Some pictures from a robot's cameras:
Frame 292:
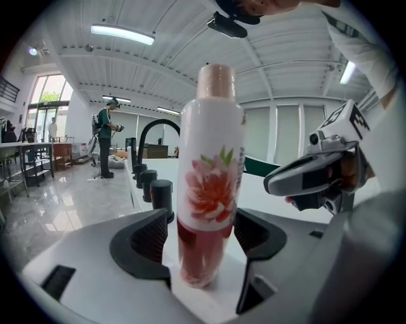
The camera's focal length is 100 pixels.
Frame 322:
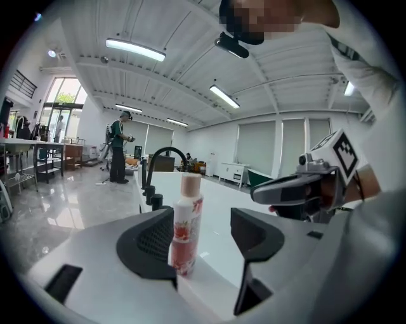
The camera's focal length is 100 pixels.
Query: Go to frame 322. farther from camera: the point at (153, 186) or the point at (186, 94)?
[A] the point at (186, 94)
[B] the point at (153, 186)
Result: [A] the point at (186, 94)
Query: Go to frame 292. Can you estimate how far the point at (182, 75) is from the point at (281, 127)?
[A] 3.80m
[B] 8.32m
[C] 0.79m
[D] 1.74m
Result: [A] 3.80m
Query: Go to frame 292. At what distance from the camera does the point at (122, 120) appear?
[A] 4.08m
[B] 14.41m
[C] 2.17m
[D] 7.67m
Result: [A] 4.08m
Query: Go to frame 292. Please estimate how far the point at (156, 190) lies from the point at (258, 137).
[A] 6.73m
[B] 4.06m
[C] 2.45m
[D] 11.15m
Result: [B] 4.06m
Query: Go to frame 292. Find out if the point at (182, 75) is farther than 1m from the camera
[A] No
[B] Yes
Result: [B] Yes
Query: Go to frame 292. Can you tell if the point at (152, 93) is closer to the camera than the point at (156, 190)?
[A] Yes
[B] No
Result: [B] No
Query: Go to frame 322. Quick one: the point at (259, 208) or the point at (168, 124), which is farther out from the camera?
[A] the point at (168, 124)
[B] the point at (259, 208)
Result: [A] the point at (168, 124)
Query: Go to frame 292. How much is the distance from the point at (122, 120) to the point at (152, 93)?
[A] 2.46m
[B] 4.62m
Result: [A] 2.46m
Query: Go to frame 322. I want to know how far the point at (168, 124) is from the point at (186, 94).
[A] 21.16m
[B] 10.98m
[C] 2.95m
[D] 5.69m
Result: [C] 2.95m
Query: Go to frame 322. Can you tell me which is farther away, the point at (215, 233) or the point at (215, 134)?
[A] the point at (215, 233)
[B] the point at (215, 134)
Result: [B] the point at (215, 134)
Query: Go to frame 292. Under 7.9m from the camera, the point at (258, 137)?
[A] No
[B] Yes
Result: [B] Yes
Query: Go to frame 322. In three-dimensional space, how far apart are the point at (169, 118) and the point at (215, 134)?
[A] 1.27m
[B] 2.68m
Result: [B] 2.68m
